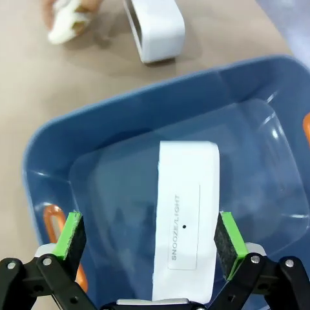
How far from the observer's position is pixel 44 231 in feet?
0.521

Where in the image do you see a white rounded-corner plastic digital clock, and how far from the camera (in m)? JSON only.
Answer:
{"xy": [186, 219], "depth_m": 0.165}

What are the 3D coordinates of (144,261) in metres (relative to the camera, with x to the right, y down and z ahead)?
(-0.010, 0.114, 0.232)

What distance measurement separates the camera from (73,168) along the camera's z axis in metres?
0.248

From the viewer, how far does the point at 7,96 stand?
0.917ft

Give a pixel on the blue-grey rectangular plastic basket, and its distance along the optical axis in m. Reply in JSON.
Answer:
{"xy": [51, 138], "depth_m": 0.183}

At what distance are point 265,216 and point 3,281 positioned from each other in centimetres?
25.5

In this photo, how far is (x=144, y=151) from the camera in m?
0.256

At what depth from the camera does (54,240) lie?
166mm

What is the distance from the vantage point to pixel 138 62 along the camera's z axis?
0.288m

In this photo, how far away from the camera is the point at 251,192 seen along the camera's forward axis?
9.76 inches

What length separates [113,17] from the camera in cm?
30.7

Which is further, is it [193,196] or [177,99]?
[177,99]

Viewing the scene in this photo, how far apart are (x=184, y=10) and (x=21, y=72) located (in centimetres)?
26.2

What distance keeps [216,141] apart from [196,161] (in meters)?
0.092

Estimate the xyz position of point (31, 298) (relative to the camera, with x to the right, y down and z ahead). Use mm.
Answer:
(-58, 68, 86)

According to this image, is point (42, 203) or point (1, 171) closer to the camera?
point (42, 203)

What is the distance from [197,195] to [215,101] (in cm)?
11.9

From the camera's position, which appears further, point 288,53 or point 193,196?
point 288,53
